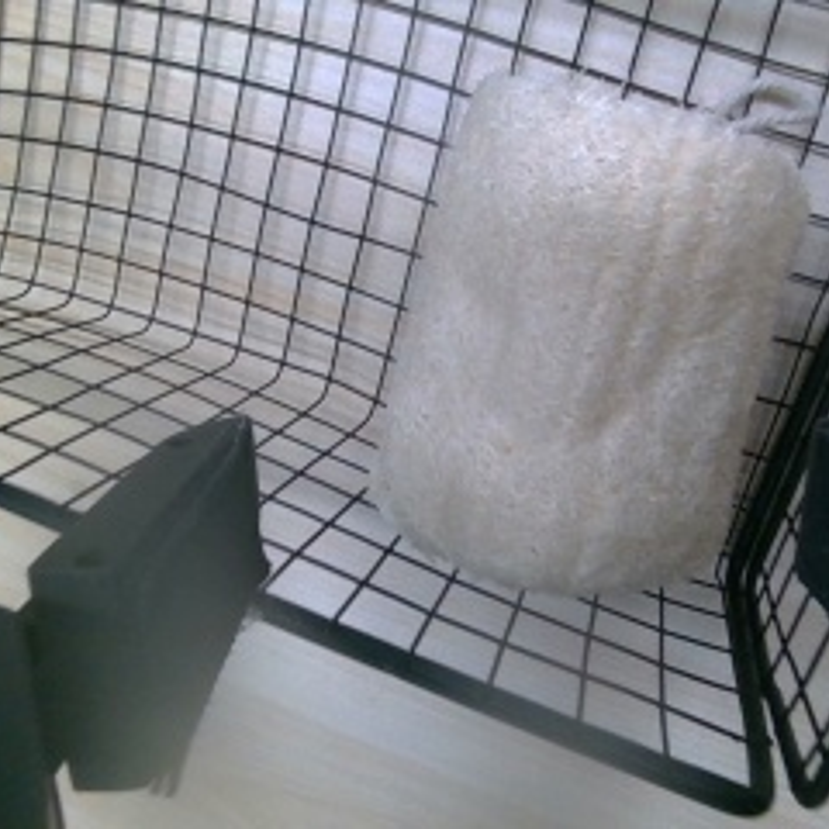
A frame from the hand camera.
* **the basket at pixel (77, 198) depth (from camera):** 20 centimeters
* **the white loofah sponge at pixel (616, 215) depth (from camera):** 11 centimeters
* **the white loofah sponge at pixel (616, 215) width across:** 6 centimeters
